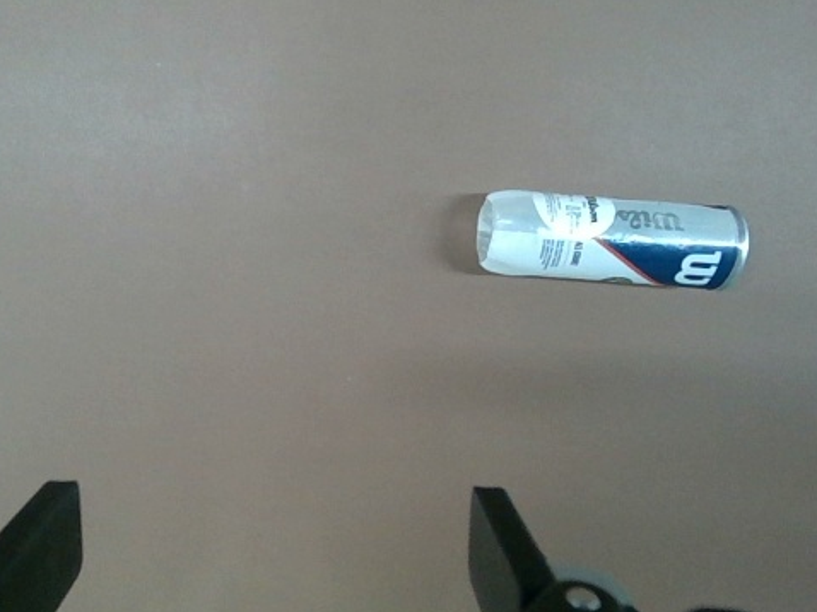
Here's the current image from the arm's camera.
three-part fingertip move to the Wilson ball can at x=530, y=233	18.8 cm right, 6.2 cm up, 40.0 cm forward
